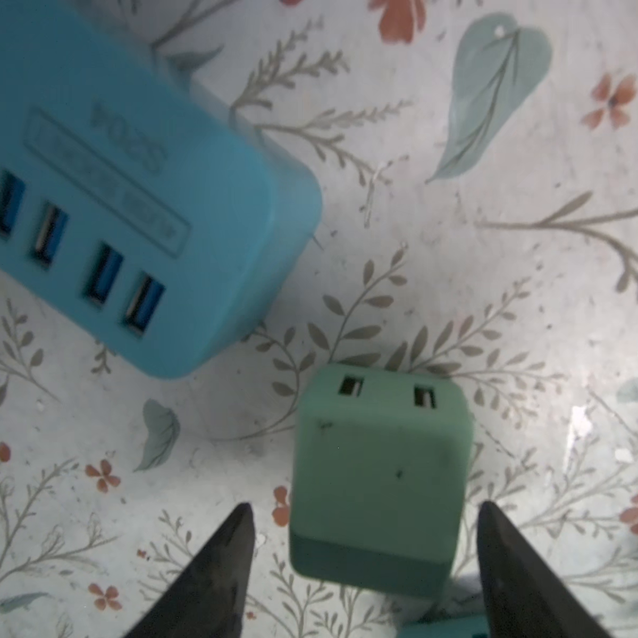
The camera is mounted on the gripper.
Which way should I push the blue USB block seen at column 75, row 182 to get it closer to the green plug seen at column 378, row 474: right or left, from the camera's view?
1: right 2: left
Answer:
1
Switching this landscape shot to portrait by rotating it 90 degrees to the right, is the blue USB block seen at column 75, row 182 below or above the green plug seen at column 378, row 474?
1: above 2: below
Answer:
1
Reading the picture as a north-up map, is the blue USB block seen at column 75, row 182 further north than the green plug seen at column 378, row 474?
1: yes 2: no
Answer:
1
